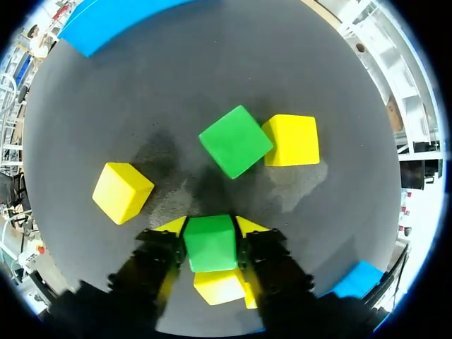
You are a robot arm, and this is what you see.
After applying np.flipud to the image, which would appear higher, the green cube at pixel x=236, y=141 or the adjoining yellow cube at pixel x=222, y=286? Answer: the adjoining yellow cube
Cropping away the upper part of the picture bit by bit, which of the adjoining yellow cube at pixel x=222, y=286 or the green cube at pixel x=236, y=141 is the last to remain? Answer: the adjoining yellow cube
